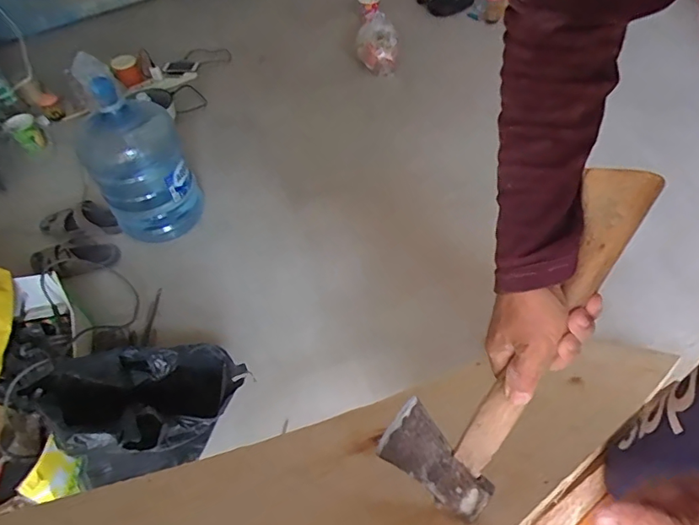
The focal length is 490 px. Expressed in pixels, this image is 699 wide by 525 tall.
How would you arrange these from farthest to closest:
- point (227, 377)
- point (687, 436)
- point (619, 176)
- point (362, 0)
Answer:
point (362, 0) → point (227, 377) → point (687, 436) → point (619, 176)

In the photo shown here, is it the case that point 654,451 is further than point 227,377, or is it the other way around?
point 227,377

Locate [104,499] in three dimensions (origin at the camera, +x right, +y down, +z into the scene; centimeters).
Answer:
(-20.8, 20.1, 41.8)

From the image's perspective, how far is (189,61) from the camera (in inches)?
72.55

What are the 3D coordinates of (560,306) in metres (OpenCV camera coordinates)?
(0.164, 0.034, 0.380)

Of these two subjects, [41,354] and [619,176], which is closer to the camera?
[619,176]

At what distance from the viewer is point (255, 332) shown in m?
1.376

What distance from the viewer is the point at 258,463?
52.1cm

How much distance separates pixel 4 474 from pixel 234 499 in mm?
811

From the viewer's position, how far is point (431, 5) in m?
2.364

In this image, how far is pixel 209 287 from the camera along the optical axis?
4.521 feet

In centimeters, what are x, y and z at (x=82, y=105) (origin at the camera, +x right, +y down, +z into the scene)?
(-87.2, -51.3, 160.0)

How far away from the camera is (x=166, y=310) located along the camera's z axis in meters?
1.290

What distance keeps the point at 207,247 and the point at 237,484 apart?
101.3 centimetres

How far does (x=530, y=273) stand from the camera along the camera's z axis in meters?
0.382

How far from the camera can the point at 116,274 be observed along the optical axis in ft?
4.078

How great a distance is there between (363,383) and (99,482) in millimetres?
574

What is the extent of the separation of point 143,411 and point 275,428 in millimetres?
292

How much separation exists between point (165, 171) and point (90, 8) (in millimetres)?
972

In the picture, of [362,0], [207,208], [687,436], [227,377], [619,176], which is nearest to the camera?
[619,176]

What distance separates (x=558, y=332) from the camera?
381mm

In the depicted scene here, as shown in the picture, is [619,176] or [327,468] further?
[327,468]

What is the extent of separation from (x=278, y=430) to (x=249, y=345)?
33.6cm
